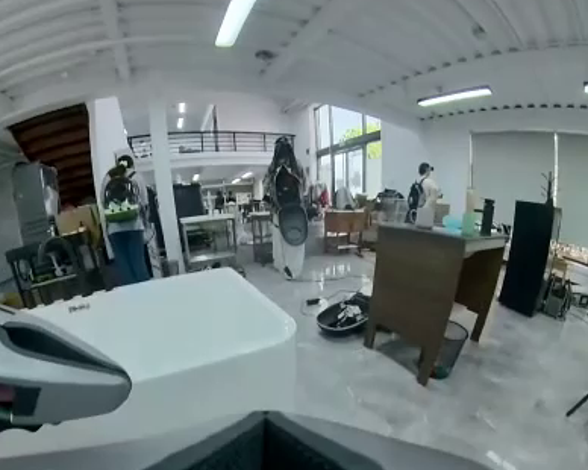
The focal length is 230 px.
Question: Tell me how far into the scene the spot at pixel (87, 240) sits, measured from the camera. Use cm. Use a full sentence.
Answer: In this image, the depth of the spot at pixel (87, 240) is roughly 223 centimetres.

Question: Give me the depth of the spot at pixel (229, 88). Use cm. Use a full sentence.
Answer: From where the picture was taken, the spot at pixel (229, 88) is about 318 centimetres away.

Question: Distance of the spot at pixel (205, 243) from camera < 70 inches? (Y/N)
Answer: N.

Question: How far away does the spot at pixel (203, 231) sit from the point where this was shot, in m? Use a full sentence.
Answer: Seen from the camera, the spot at pixel (203, 231) lies at a depth of 3.35 metres.

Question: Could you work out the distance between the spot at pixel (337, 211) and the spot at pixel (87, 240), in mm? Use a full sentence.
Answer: The distance from the spot at pixel (337, 211) to the spot at pixel (87, 240) is 3650 millimetres.

